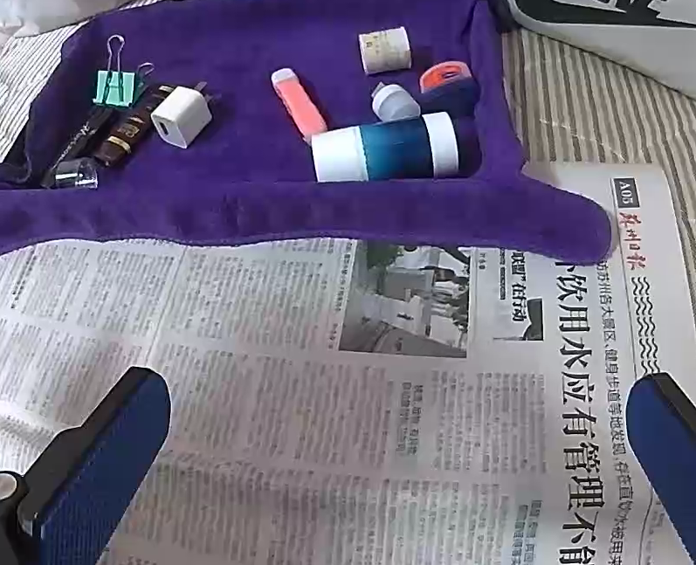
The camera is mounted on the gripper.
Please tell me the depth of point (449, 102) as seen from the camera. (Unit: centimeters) 30.8 cm
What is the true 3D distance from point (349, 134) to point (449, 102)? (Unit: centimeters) 7.6 cm
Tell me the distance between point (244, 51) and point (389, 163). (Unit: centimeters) 19.5 cm
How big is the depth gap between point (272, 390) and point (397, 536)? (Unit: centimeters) 4.5 cm
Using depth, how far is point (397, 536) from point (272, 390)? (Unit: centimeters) 8.9 cm
